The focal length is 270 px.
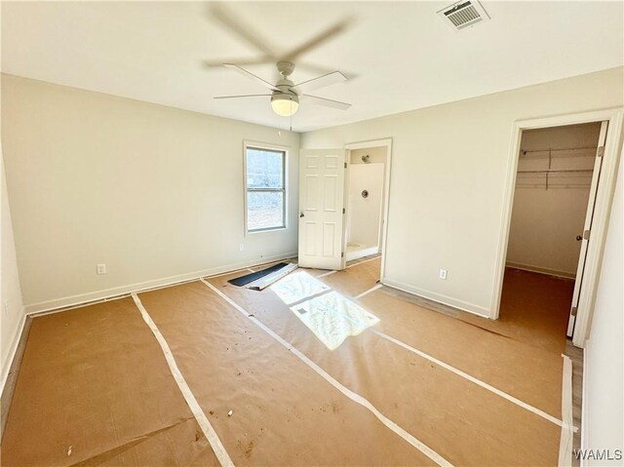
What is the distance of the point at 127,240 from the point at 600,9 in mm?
4580

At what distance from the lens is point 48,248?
2.89 metres

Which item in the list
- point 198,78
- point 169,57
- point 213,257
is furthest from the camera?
point 213,257

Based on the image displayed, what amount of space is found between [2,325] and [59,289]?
1.05m

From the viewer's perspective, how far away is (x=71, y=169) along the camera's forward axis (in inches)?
116

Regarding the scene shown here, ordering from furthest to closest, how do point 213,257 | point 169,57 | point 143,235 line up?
point 213,257 → point 143,235 → point 169,57

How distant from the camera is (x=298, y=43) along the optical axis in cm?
191

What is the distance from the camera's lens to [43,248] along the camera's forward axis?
2865 mm

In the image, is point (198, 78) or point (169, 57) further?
point (198, 78)

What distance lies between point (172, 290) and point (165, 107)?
241 cm

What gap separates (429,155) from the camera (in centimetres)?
338

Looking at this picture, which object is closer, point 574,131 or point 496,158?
point 496,158

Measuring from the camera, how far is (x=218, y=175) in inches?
162

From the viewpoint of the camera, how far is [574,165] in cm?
432

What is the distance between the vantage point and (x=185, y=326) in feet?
9.05

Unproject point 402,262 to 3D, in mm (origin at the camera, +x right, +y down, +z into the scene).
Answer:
(1278, 414, 3809)

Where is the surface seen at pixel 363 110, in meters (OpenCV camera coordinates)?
(0.68, -1.64, 3.58)

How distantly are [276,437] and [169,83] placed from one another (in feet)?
10.5

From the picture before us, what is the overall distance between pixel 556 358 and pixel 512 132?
215 centimetres

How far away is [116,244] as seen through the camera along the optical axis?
3330 mm

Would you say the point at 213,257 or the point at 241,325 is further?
the point at 213,257

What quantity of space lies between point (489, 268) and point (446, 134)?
1638 mm

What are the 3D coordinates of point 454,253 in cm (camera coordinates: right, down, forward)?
(174, 25, 327)
